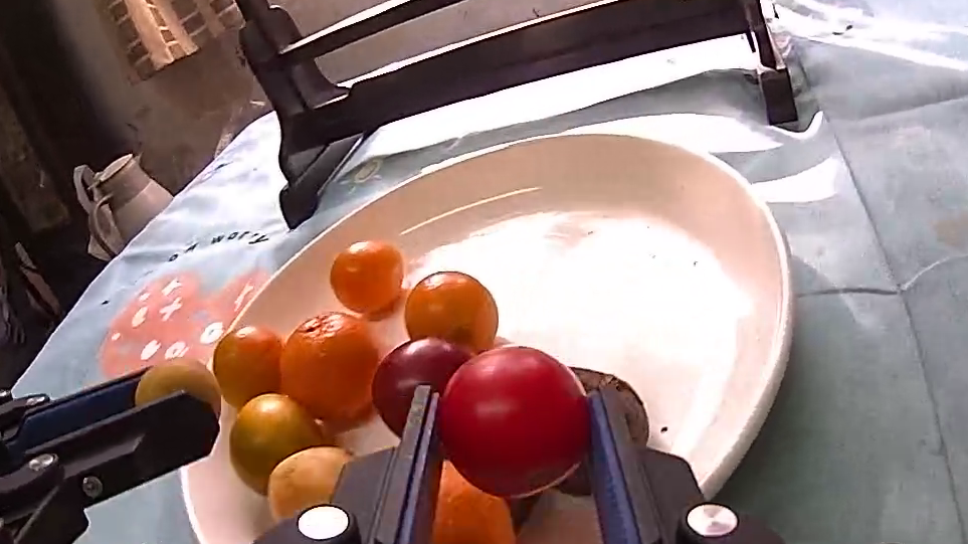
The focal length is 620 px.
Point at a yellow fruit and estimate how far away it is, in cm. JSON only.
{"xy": [272, 425], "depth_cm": 21.0}
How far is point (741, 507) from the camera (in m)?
0.160
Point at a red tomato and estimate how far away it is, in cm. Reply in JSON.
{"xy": [513, 416], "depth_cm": 11.0}
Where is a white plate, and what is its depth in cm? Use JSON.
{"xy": [629, 257], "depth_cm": 26.4}
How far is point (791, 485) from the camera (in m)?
0.158
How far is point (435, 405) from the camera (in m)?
0.115
